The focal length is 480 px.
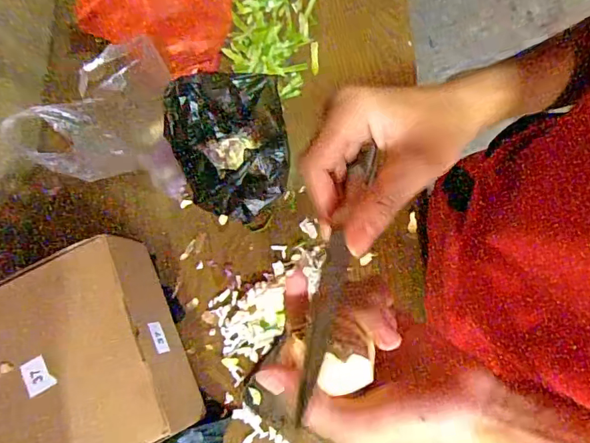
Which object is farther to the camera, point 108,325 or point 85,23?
point 85,23

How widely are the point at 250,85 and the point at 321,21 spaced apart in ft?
0.822

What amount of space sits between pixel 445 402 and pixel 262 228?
490mm

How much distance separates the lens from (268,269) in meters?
0.700

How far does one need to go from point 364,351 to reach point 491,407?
7.7cm

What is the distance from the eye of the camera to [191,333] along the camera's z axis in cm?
70.0

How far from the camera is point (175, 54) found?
2.411 ft

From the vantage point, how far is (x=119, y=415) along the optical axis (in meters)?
0.584

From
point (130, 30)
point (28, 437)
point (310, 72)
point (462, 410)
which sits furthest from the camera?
point (310, 72)

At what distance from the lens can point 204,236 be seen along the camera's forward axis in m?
0.727

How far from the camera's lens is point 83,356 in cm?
61.2

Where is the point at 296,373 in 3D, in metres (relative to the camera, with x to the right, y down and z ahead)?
(0.001, 0.076, 0.246)

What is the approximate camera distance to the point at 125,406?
1.923ft

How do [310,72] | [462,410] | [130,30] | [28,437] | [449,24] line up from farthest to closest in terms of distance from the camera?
1. [449,24]
2. [310,72]
3. [130,30]
4. [28,437]
5. [462,410]

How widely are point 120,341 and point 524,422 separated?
48.6 centimetres

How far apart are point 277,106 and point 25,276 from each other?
38.1 cm

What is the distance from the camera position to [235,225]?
723 mm

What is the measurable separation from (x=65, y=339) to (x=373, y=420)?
0.491 metres

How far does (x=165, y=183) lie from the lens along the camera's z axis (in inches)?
28.88

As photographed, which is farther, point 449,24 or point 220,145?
point 449,24

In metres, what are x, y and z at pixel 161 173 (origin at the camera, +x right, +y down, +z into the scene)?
(-0.192, -0.071, 0.726)

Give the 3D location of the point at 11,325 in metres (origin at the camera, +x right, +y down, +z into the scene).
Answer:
(-0.344, 0.127, 0.638)

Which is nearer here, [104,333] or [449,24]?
[104,333]
